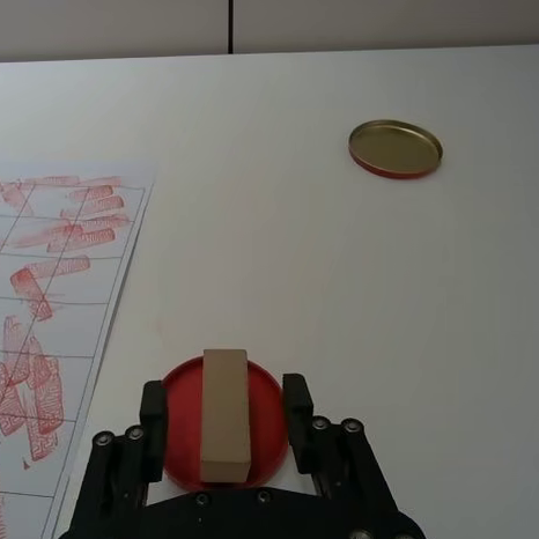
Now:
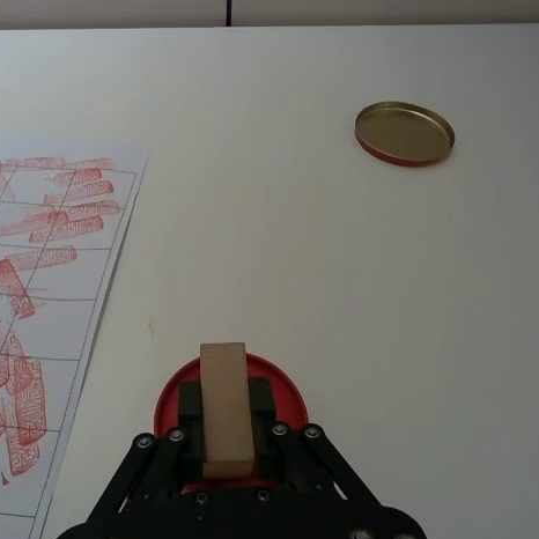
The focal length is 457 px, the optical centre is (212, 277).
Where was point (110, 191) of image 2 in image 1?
[121, 205]
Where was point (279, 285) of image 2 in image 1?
[277, 288]
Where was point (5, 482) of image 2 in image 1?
[26, 467]
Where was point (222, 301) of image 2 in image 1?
[225, 303]
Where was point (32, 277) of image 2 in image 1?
[50, 283]
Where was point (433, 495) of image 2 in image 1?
[421, 477]
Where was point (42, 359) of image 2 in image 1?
[59, 357]
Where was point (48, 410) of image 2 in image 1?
[64, 402]
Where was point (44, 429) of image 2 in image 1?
[61, 419]
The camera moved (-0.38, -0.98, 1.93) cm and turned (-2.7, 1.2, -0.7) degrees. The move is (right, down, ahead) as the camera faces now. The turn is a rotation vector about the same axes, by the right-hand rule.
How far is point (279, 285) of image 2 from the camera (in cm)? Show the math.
Same point in image 1: (277, 288)
Lens distortion: small
Corrected for the turn = (277, 288) rotated by (2.7, -1.2, 0.7) degrees = (267, 267)
Disparity in y = 267 - 285 = -18 px
Pixels from centre = 267 - 277 = -10 px
Depth = (focal length × move down - pixels from centre × move ahead) / disparity = (457 × (-0.98) - (-10) × 1.93) / (-18) = (-447.86 - (-19.3)) / (-18) = -428.56 / (-18) = 23.8 cm
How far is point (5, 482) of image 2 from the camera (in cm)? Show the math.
Same point in image 1: (26, 467)
Lens distortion: small
Corrected for the turn = (26, 467) rotated by (2.7, -1.2, 0.7) degrees = (16, 441)
Disparity in y = 441 - 482 = -41 px
Pixels from centre = 441 - 277 = 164 px
Depth = (focal length × move down - pixels from centre × move ahead) / disparity = (457 × (-0.98) - 164 × 1.93) / (-41) = (-447.86 - 316.52) / (-41) = -764.38 / (-41) = 18.6 cm
